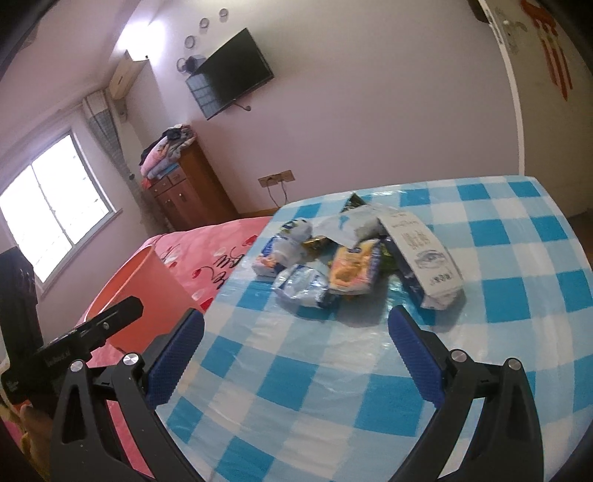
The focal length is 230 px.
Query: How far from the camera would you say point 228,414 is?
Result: Estimated at 20.4 cm.
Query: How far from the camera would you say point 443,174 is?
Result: Estimated at 117.4 cm.
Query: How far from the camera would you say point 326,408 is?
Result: Estimated at 17.8 cm.
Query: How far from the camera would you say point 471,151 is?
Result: Estimated at 97.4 cm.
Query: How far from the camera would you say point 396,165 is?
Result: Estimated at 130.5 cm.
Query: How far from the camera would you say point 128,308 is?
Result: Estimated at 13.7 cm.
